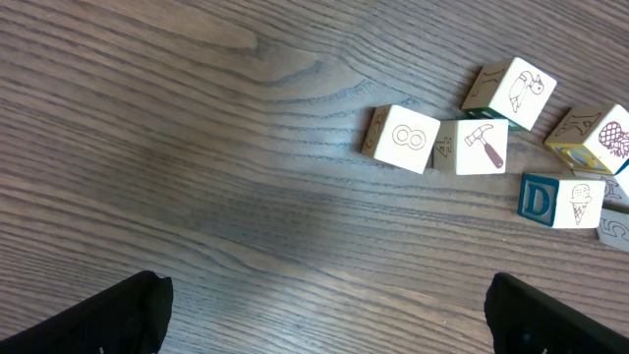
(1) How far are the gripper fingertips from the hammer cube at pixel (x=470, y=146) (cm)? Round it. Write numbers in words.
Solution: thirteen centimetres
